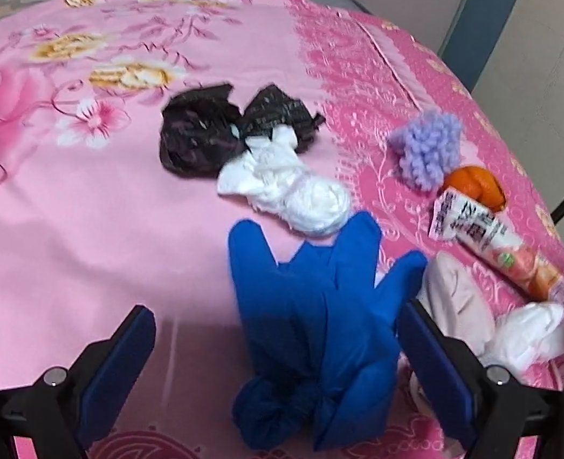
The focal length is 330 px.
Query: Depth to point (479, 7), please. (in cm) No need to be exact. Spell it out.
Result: one hundred twelve centimetres
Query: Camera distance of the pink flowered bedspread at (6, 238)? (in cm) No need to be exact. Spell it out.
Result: fifteen centimetres
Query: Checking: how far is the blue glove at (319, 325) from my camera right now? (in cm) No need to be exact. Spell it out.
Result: twelve centimetres
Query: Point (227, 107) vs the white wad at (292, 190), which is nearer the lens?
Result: the white wad at (292, 190)
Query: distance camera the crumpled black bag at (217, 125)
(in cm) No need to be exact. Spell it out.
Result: nineteen centimetres
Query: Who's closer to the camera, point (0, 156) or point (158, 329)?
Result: point (158, 329)
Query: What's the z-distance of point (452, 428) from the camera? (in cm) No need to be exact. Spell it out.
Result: seven centimetres
